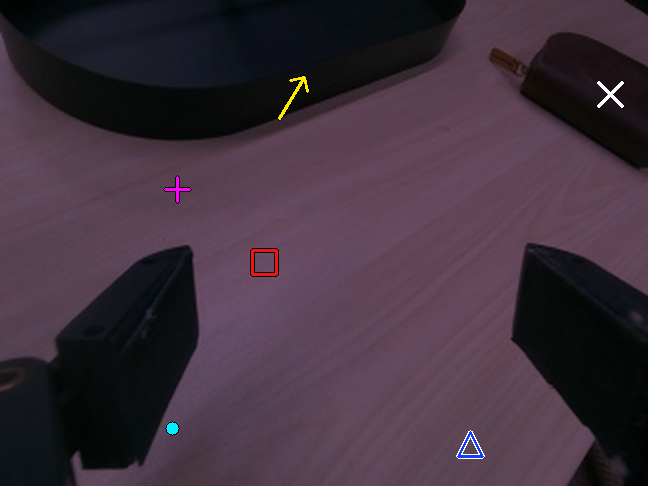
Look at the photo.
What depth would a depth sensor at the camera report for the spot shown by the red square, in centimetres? ~17.4cm.
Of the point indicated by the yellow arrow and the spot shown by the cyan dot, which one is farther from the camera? The point indicated by the yellow arrow.
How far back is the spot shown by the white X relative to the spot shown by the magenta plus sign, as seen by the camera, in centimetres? ~10.0cm.
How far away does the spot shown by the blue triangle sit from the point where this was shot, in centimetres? ~15.4cm.
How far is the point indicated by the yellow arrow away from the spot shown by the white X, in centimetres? ~20.4cm.
